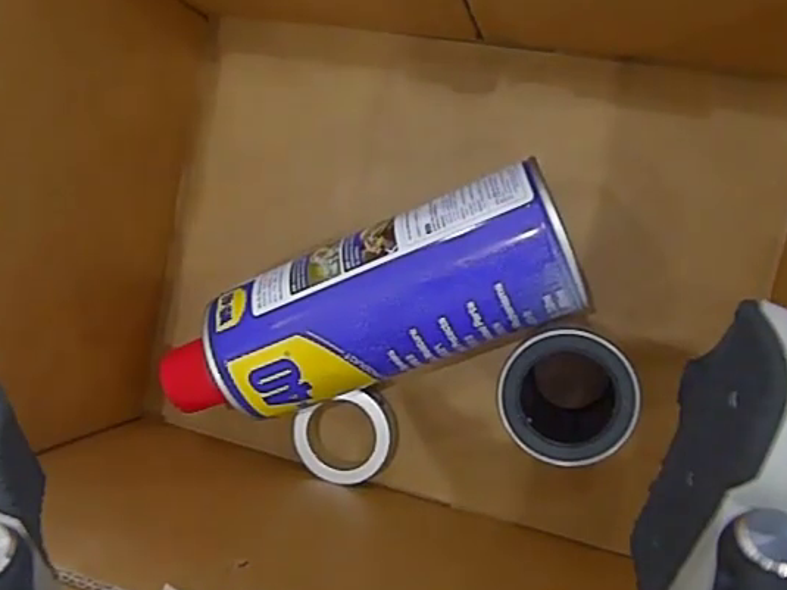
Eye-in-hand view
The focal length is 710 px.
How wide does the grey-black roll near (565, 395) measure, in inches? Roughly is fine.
2 inches.
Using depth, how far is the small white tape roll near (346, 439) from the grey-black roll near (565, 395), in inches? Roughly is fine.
5 inches.
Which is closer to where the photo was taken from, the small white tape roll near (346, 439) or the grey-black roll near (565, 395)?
The grey-black roll.
